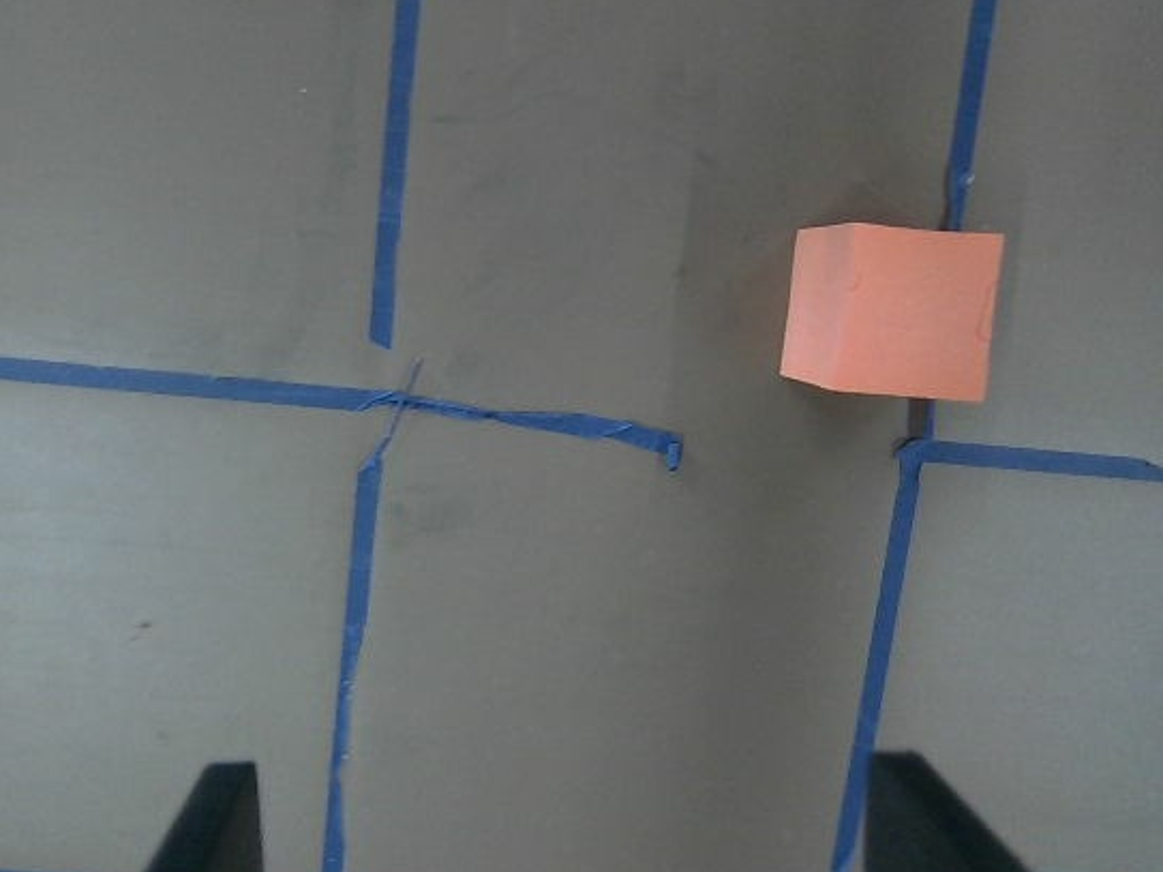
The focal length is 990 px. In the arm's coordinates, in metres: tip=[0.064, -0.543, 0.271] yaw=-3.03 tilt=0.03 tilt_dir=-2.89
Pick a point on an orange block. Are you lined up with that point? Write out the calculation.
Orange block: pixel (894, 305)
Going straight down, the gripper lands at: (494, 490)
Error right in the picture ≈ 0.147 m
Error up in the picture ≈ 0.077 m
Picture right, in the arm's axes = (cos(yaw), sin(yaw)) = (cos(-3.03), sin(-3.03)) = (-0.994, -0.111)
Picture up, in the arm's axes = (-sin(yaw), cos(yaw)) = (0.111, -0.994)
Move = error right · picture right + error up · picture up = 0.147 · (-0.994, -0.111) + 0.077 · (0.111, -0.994) = (-0.138, -0.093) m
New position = tip + move = (0.064, -0.543) + (-0.138, -0.093) = (-0.074, -0.636) m
Distance to move = √((-0.138)² + (-0.093)²) = 0.166 m
Lined up (within 0.02 m)? 0.166 ≥ 0.02, so no
